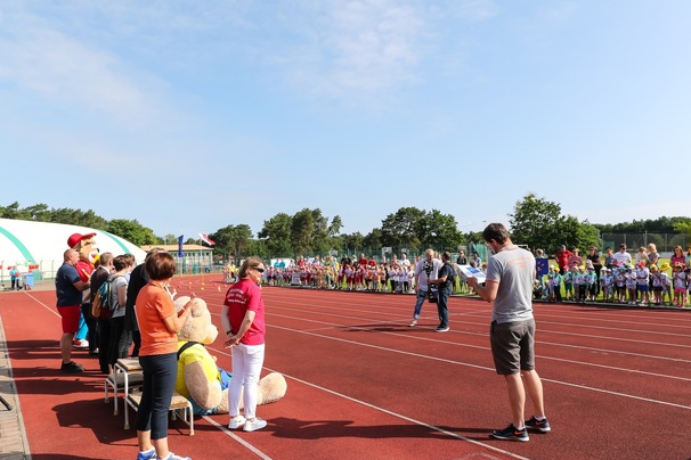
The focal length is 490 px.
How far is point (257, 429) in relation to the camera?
5.23 meters

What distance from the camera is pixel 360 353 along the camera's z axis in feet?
30.6

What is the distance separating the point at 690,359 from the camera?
7991 mm

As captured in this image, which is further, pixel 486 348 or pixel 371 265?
pixel 371 265

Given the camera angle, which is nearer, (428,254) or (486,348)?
(486,348)

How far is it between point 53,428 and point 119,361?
3.06ft

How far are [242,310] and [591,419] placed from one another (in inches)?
156

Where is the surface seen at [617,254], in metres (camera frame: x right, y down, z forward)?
(9.97, 0.91, 17.52)

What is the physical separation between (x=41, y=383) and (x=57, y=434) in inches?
108

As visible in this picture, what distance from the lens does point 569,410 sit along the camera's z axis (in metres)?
5.55

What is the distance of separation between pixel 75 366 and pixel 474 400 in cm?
645

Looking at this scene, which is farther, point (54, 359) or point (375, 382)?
point (54, 359)

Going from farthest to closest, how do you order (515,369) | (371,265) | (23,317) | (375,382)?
1. (371,265)
2. (23,317)
3. (375,382)
4. (515,369)

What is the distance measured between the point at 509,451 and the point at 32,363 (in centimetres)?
862

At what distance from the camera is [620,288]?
1664 cm

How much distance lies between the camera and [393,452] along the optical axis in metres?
4.51

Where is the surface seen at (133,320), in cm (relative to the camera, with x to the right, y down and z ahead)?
(-263, 114, 621)

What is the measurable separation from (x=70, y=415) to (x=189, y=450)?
2172mm

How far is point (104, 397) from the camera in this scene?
22.2ft

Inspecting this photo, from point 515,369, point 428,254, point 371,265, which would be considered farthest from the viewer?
point 371,265

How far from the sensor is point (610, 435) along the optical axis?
4.71 metres

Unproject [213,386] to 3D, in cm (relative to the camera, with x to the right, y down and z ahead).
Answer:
(-148, 177, 554)

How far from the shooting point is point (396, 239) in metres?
76.6
